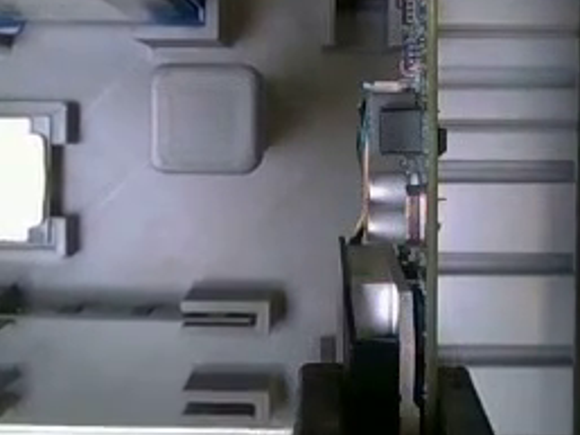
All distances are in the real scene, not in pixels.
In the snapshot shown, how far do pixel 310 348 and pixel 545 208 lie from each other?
114mm

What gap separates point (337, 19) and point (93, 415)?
194mm

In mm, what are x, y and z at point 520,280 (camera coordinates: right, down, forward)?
(97, 26, 378)

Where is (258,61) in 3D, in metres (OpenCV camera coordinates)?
(-0.013, -0.065, 0.366)

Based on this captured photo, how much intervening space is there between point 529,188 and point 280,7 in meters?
0.129

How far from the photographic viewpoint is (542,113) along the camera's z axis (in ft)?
1.209

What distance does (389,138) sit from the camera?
0.553 feet

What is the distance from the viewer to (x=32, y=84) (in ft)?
1.217

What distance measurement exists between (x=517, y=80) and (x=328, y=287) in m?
0.118

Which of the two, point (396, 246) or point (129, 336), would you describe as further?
point (129, 336)

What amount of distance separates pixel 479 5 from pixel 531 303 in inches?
5.01

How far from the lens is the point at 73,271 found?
1.247 ft

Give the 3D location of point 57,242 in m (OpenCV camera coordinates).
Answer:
(-0.094, 0.009, 0.367)

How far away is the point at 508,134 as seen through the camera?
37.1cm

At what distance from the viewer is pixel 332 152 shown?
37.0 centimetres

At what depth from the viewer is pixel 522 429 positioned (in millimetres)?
385

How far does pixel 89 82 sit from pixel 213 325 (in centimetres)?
11.2

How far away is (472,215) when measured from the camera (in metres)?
0.376

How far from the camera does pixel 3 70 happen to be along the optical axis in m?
0.371

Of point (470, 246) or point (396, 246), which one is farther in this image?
point (470, 246)
